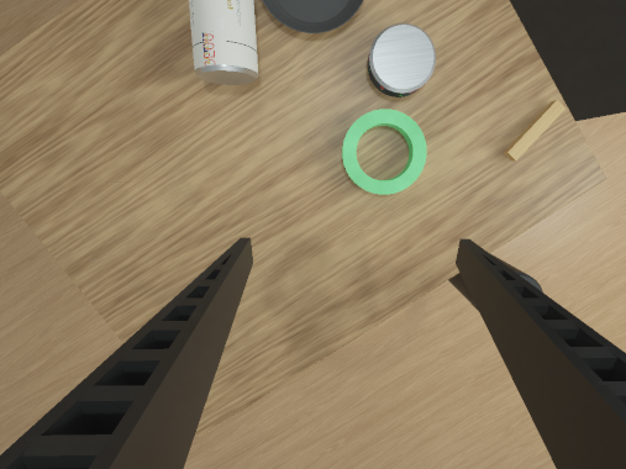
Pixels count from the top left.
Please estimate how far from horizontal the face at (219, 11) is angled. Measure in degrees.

11

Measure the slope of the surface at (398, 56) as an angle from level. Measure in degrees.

0

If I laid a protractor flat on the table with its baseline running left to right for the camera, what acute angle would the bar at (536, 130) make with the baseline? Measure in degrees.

49

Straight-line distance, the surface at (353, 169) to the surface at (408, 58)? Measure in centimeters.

15.4

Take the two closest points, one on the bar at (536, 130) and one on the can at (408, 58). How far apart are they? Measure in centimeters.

14.9

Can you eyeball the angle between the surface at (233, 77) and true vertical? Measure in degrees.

0

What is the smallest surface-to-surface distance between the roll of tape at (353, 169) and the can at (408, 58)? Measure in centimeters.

2.0

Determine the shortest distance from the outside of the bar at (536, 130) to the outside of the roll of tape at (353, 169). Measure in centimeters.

11.6

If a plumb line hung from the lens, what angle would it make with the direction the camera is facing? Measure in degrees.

13

